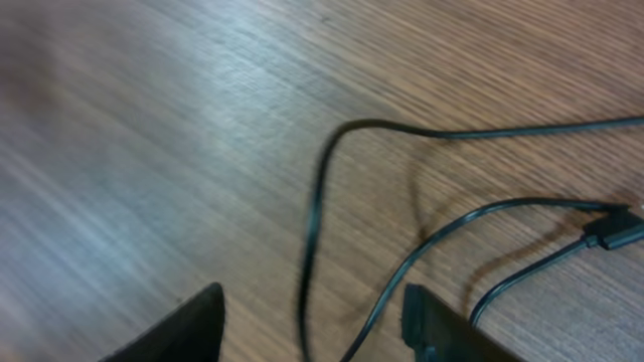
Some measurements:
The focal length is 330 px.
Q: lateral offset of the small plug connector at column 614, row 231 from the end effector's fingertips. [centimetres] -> right: 12.4 cm
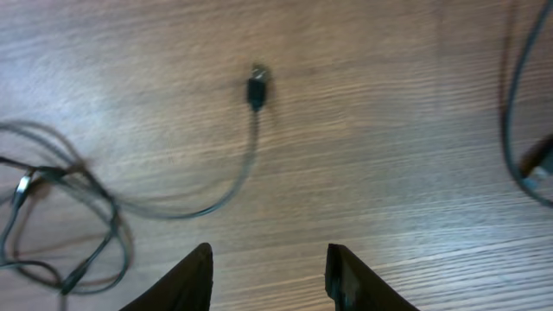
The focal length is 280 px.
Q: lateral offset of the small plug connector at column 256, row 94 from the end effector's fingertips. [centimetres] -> left: 1.4 cm
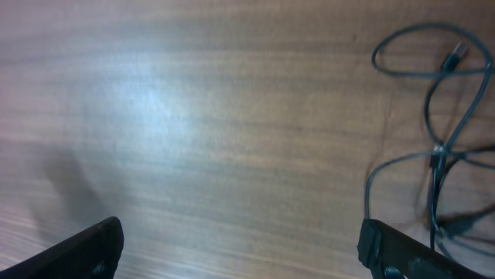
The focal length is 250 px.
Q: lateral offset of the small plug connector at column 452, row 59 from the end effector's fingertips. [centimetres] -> right: 23.1 cm
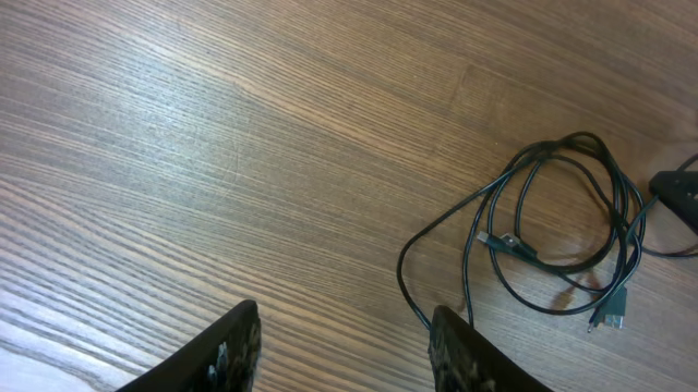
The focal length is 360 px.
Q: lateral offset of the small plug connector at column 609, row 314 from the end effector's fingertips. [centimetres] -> right: 23.0 cm
